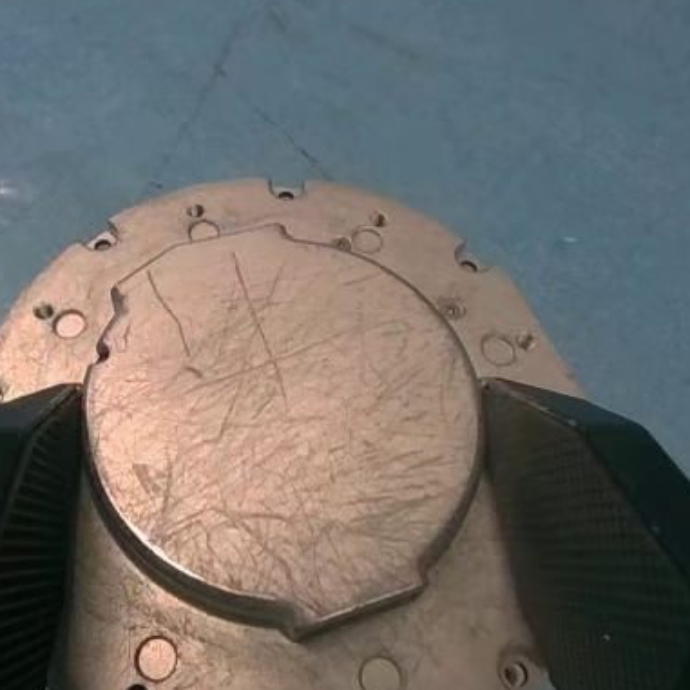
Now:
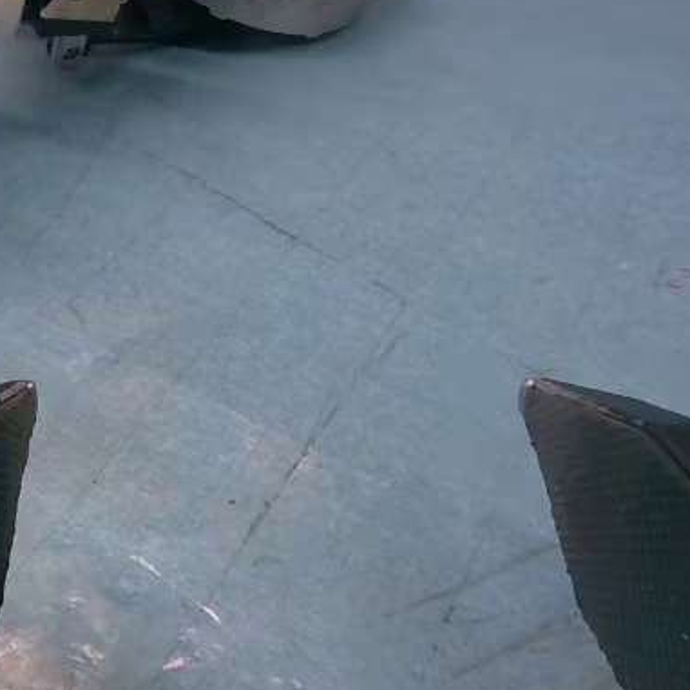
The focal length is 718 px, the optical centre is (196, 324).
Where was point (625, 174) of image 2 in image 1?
out of view
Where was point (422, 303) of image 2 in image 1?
hidden
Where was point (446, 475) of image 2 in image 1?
hidden
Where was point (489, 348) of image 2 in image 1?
hidden
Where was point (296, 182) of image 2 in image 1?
[433, 183]
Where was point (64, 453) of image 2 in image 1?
hidden
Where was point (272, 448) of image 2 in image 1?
hidden
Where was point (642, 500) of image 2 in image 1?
on the gripper
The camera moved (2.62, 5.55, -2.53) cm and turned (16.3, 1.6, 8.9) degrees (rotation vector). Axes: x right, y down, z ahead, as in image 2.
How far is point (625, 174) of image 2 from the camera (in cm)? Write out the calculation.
Same point in image 1: out of view, so can't triangulate
Estimated depth: about 22.2 cm
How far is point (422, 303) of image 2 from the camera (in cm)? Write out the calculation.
Same point in image 1: hidden, so can't triangulate
Estimated depth: about 18.8 cm
